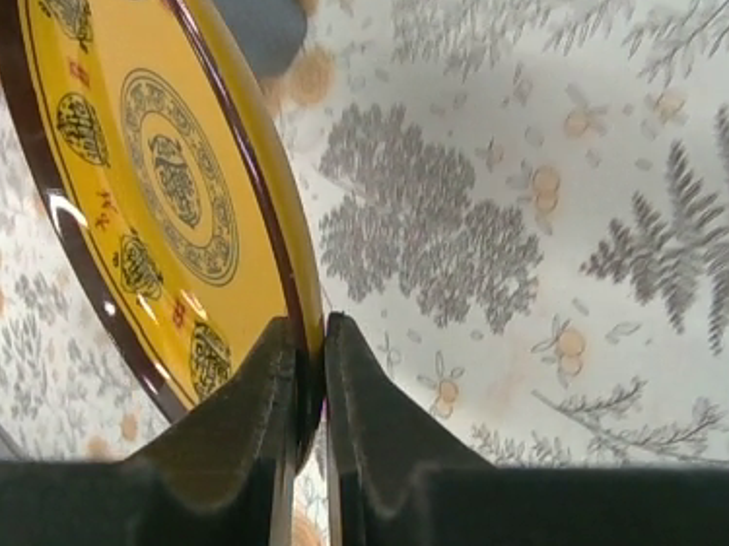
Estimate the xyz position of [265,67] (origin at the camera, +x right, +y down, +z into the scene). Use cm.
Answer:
(-4.9, -10.1, 36.6)

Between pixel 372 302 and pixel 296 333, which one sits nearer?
pixel 296 333

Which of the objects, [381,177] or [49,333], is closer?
[381,177]

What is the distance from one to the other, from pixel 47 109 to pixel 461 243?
0.170 meters

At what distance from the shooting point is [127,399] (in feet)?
1.673

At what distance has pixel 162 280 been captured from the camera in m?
0.211

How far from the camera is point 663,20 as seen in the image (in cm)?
25.4

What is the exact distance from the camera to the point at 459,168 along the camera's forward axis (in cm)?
31.3

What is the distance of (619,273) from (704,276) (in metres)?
0.029

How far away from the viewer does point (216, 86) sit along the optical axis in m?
0.116

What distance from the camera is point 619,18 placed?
0.866 ft

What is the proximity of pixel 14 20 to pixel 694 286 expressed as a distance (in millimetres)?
219

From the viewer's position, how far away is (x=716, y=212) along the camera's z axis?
24.6 cm

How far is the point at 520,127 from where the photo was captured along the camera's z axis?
0.962ft

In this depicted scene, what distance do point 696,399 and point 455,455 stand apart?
7.73 inches

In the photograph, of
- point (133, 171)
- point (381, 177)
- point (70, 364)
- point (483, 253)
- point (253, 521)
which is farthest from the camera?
point (70, 364)

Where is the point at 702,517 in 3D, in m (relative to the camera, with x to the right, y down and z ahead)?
(0.015, 0.011, 0.034)

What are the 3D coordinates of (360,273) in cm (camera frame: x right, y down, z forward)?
(-0.2, 0.0, 35.4)

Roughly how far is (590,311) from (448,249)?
0.066 m

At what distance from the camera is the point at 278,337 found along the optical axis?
0.427ft

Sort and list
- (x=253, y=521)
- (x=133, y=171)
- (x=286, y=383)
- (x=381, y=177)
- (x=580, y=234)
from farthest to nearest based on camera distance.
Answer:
1. (x=381, y=177)
2. (x=580, y=234)
3. (x=133, y=171)
4. (x=286, y=383)
5. (x=253, y=521)

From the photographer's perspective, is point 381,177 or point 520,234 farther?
point 381,177

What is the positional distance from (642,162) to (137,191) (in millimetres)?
167
